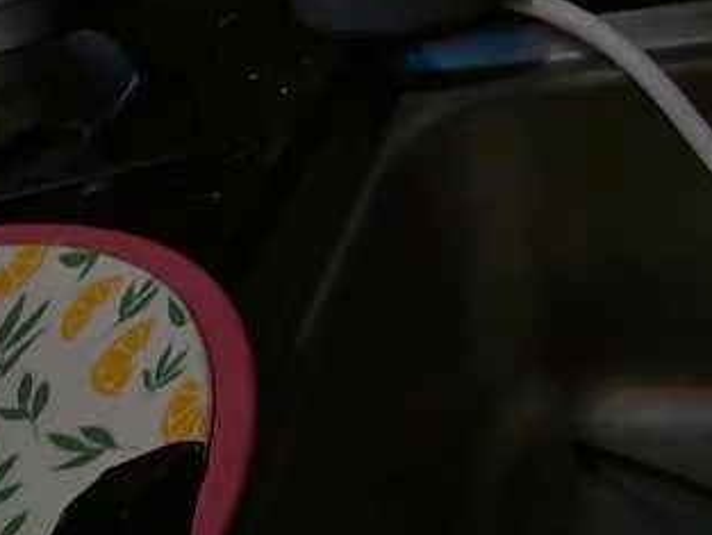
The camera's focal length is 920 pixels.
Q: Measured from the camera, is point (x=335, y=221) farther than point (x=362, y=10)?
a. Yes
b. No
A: b
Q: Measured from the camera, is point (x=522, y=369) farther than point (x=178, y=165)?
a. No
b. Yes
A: b
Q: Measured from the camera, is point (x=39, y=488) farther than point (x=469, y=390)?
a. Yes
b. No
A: b
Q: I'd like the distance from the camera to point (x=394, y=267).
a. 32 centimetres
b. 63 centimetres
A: a
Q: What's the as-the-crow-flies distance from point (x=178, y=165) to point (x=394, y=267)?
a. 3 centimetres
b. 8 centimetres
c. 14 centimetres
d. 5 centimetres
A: b
